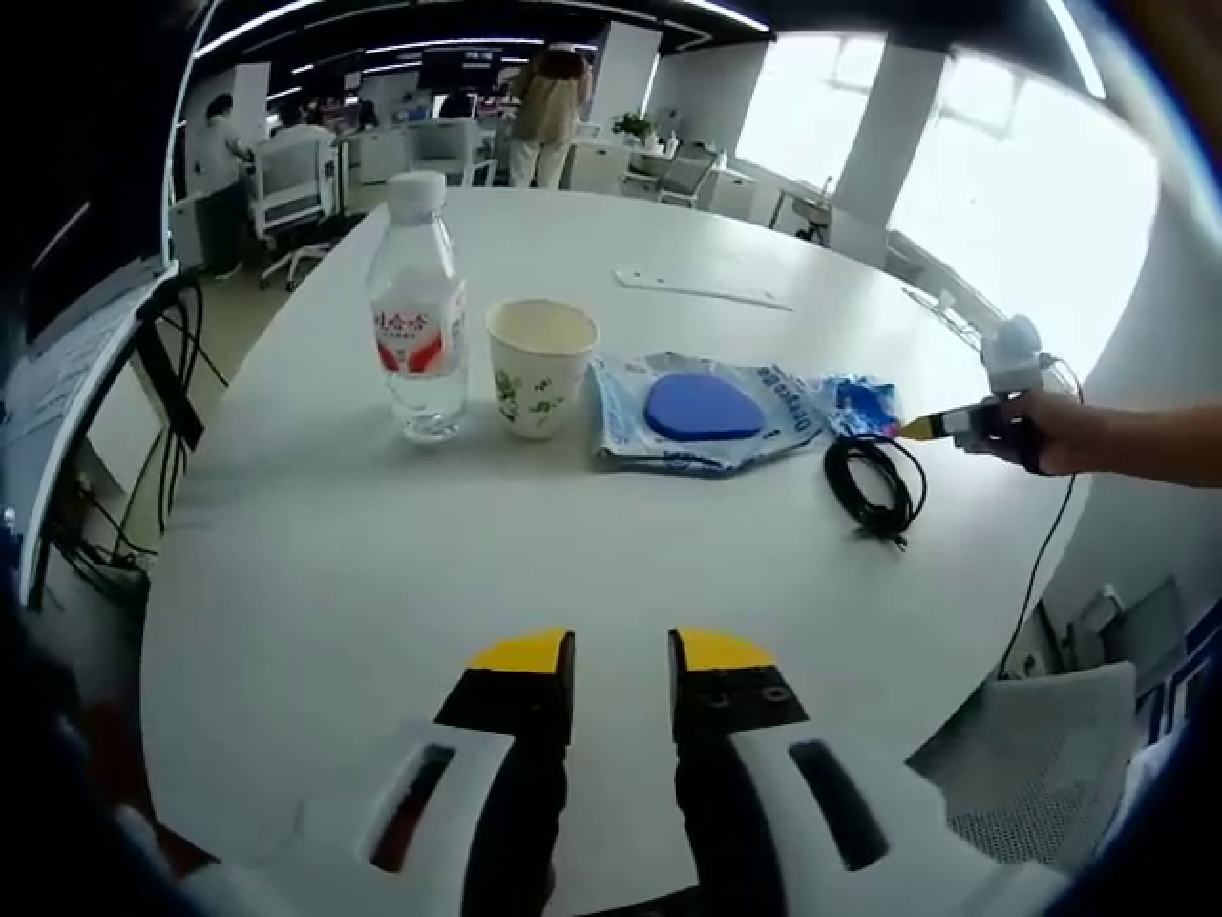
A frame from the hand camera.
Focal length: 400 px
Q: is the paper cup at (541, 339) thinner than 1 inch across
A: No.
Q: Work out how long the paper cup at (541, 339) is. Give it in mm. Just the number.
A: 97
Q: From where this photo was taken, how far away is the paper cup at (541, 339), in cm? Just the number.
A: 27.5
